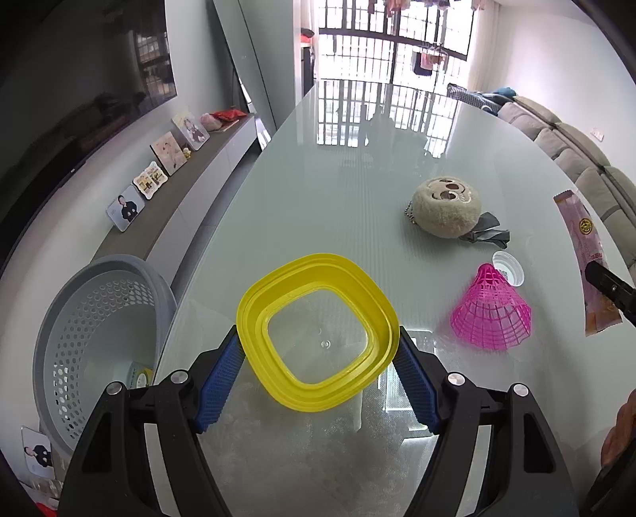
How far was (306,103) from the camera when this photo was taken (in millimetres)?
467

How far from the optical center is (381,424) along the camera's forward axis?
0.117 m

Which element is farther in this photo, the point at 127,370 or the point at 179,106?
the point at 179,106

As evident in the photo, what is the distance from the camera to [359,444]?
11.1 centimetres

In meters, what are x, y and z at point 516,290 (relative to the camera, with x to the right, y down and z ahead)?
(0.186, 0.023, 0.171)

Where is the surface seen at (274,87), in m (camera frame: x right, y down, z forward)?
(-0.368, -1.525, 1.659)

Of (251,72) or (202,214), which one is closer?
(202,214)

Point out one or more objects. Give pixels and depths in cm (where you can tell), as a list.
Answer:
- yellow tub [316,332]: 15.4 cm
- low shelf [191,187]: 87.8 cm
- glass worktop [338,167]
- grey basket [99,338]

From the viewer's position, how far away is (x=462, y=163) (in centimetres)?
31.4

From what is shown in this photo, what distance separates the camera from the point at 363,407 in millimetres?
124

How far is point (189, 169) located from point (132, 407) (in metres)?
1.164

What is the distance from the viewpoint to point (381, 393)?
0.129 metres

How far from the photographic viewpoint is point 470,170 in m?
0.301

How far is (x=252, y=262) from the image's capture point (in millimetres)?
189

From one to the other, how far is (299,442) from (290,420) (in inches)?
0.59

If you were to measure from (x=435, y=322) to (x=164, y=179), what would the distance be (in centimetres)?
115.7

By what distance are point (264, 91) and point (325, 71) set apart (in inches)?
71.66

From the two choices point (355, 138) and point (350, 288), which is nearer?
point (350, 288)
